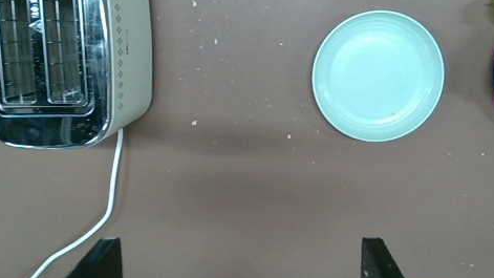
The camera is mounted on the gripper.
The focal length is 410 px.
Input: Please tell me how far I should go up or down in the gripper frame to center on the toaster. Tell me briefly.
Output: A correction of 13.8 cm up.
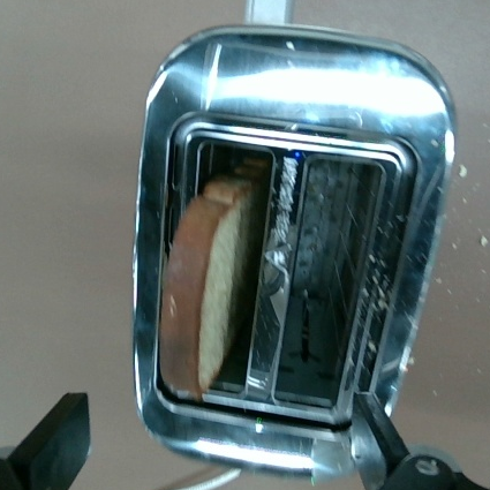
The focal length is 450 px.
Input: Please tell me how far I should go up or down in the gripper frame to center on the bread. Tell me briefly.
Output: A correction of 4.0 cm up.
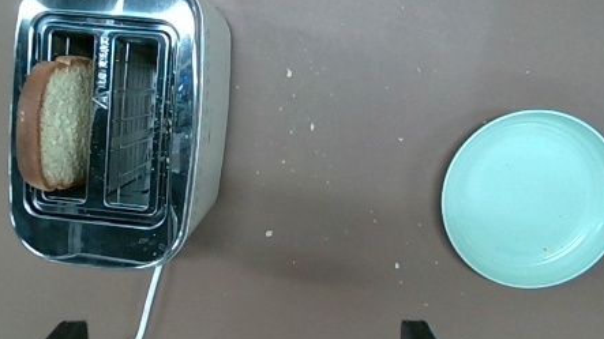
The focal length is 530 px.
Input: Please tell me how far I should go up or down in the gripper frame to center on the bread slice. Tell me briefly.
Output: A correction of 4.5 cm up.
